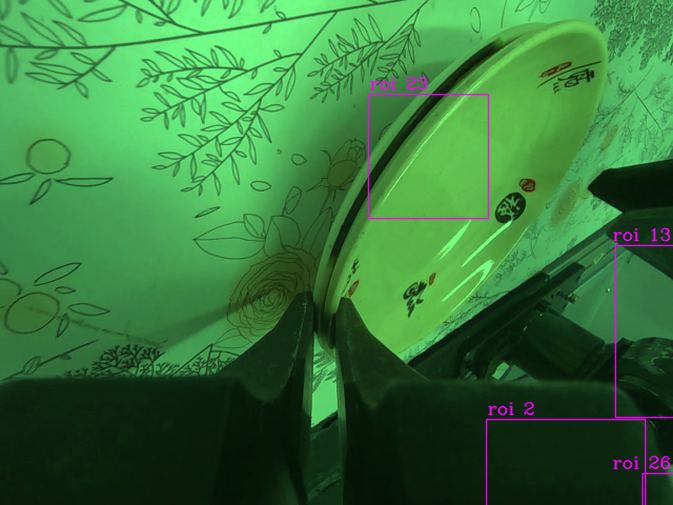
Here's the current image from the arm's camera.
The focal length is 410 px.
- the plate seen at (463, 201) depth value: 19.3 cm
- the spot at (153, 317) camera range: 12.9 cm
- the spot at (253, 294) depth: 15.2 cm
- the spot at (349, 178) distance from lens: 15.4 cm
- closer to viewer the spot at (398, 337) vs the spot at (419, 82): the spot at (419, 82)
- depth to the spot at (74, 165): 9.5 cm
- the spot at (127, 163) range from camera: 10.2 cm
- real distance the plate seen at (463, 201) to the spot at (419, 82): 6.4 cm
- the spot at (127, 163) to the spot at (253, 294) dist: 6.6 cm
